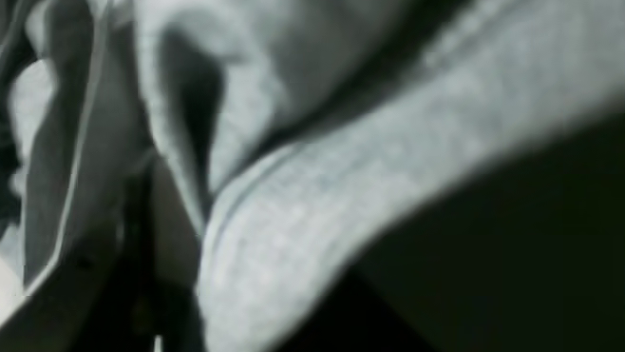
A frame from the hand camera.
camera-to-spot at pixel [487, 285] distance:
13.5 cm
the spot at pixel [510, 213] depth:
13.3 cm
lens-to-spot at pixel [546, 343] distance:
13.0 cm
